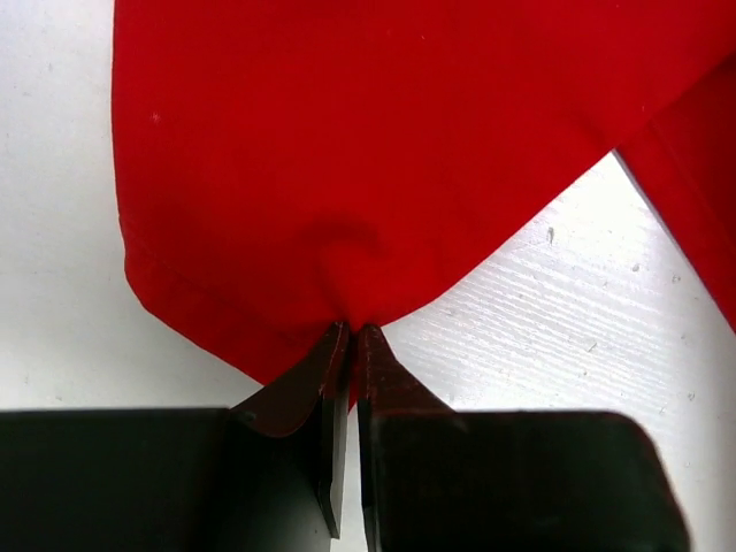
What depth does the camera see the spot at column 454, row 160 at?
=> Somewhere near 5.5 in.
From where this photo was taken, how far away is the spot at column 717, row 406?
=> It's roughly 5.9 in from the lens.
How far off is the spot at column 633, row 389 from whoever took this picture?
=> The depth is 5.9 in.
i need the depth for the spot at column 191, row 353
=> The spot at column 191, row 353 sits about 6.1 in away.
Give an estimate of the distance between the spot at column 124, row 266 and the spot at column 189, row 351.
=> Estimated: 1.4 in.
Can you tell how far the spot at column 124, row 266 is from the camera?
=> Approximately 6.0 in.
